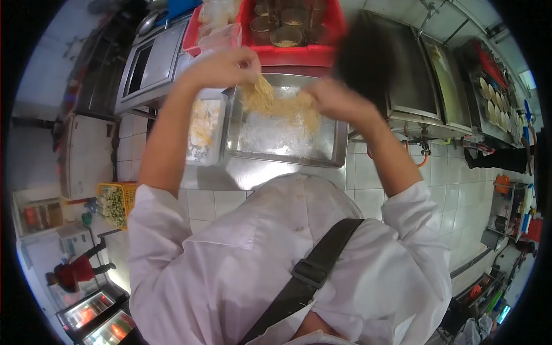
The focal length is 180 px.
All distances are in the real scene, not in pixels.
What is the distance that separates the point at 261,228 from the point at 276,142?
14.95 inches

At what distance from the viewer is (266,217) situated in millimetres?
249

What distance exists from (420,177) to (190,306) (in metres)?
0.419

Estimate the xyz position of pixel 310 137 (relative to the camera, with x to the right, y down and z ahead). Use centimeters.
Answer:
(10.5, -11.1, 55.3)

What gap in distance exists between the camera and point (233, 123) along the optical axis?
1.821 ft

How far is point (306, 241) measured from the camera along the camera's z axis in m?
0.207

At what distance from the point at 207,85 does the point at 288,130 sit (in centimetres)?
35.5

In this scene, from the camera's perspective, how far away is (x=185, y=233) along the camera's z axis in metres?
0.237

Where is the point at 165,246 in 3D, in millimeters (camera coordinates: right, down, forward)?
(-158, 105, 196)

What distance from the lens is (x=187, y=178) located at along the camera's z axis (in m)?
0.576

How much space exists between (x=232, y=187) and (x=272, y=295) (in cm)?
44.7

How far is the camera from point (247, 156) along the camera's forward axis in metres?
0.568

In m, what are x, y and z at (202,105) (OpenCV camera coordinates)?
(-0.269, -0.238, 0.563)

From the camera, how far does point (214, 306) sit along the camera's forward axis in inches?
5.25

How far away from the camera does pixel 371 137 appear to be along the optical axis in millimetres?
264

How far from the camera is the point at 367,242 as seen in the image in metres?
0.193
